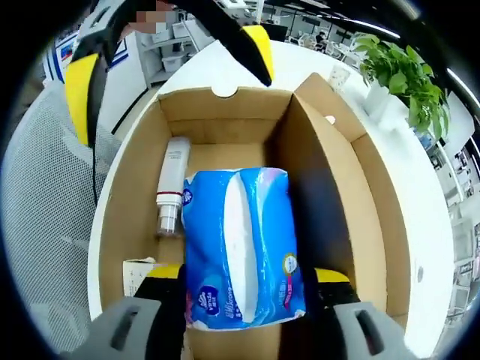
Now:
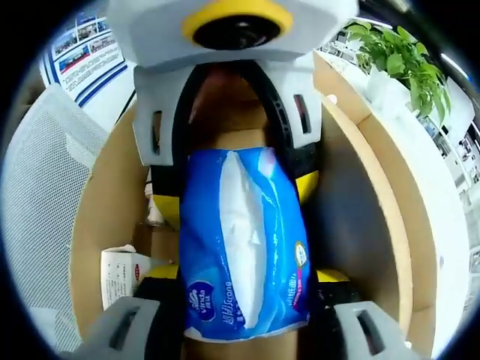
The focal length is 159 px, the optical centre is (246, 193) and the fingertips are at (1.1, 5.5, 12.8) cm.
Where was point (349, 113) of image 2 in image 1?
[344, 132]
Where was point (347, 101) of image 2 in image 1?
[344, 121]
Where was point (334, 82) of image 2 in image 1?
[333, 103]
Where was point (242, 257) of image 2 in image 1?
[241, 266]
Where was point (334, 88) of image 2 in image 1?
[333, 109]
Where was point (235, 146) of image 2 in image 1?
[237, 166]
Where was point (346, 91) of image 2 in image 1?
[343, 111]
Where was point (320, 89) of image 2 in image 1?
[319, 110]
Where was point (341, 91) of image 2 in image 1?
[339, 111]
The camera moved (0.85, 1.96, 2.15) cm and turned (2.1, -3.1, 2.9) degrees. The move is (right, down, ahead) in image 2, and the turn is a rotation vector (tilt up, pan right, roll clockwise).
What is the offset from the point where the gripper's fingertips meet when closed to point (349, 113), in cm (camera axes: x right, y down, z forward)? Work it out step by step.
In image 1: (344, 132)
Lens distortion: too large to triangulate
Depth by eye: about 17.2 cm
Right of the camera: about 14.7 cm
Down from the camera: about -11.5 cm
Offset = (right, down, depth) - fingertips = (14.7, -11.5, 17.2) - (1.1, 5.5, 12.8) = (13.6, -17.0, 4.4) cm
Would the fingertips close on that exact spot? no
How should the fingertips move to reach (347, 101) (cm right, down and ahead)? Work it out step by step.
In image 1: (344, 121)
Lens distortion: too large to triangulate
Depth by eye: about 15.7 cm
Right of the camera: about 13.8 cm
Down from the camera: about -12.5 cm
Offset = (right, down, depth) - fingertips = (13.8, -12.5, 15.7) - (1.1, 5.5, 12.8) = (12.7, -18.0, 2.9) cm
Would the fingertips close on that exact spot? no
